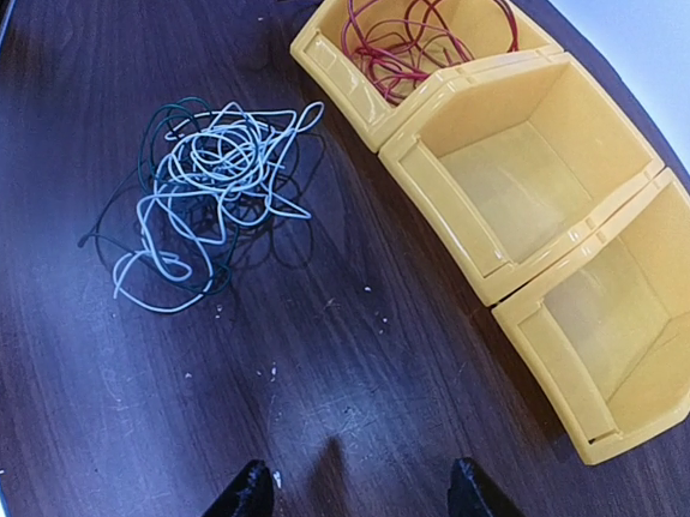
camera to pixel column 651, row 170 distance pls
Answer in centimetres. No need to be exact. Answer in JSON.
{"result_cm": 23}
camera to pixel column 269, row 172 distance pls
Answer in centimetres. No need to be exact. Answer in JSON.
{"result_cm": 27}
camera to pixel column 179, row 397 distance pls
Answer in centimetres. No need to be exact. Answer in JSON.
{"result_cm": 21}
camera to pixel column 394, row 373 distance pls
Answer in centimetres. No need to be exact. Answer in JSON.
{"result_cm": 23}
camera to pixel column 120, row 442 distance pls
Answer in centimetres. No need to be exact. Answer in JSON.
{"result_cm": 19}
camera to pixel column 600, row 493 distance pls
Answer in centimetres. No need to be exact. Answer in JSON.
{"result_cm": 21}
